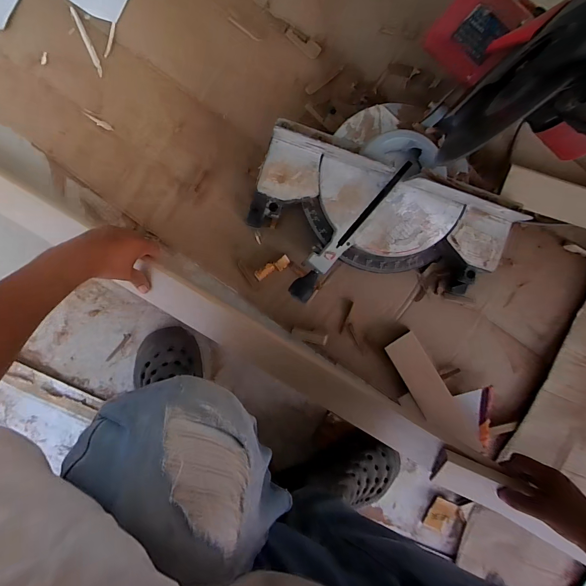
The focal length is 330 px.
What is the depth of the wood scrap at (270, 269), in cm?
63.2
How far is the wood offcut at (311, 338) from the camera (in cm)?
64.2
